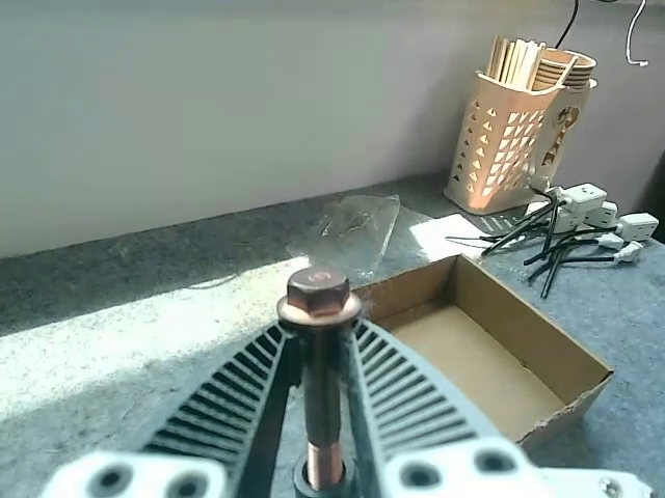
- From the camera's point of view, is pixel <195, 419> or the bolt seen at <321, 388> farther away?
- the bolt seen at <321, 388>
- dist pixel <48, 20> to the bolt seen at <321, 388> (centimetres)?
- 37.2 cm
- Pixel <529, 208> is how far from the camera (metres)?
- 0.574 m
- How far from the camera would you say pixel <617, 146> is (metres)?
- 0.898 m
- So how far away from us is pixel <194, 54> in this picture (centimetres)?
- 41.7 cm
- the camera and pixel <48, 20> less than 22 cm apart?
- no
